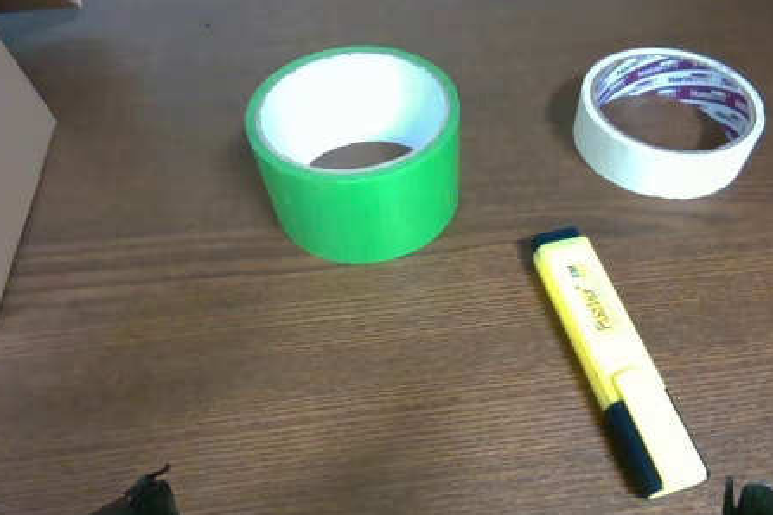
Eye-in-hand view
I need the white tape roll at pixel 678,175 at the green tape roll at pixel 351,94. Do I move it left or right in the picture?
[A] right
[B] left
[B] left
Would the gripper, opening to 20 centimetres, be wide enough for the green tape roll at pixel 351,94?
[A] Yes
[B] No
[A] Yes
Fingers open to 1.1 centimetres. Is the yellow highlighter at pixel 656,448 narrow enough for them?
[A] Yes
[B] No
[B] No
